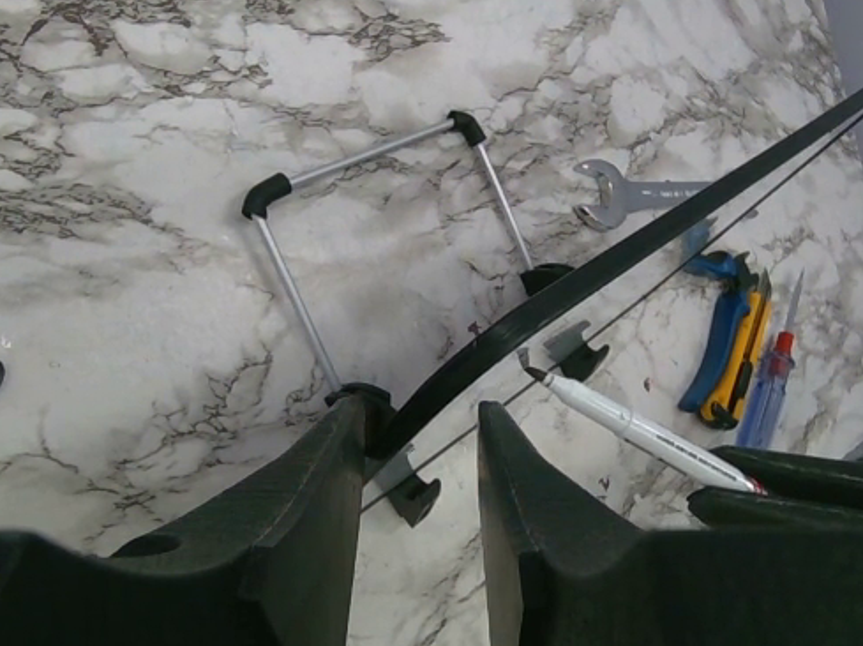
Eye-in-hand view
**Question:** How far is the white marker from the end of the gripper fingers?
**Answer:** roughly 85 millimeters

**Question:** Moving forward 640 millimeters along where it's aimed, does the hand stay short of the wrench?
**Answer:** no

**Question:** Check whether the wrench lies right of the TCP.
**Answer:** yes

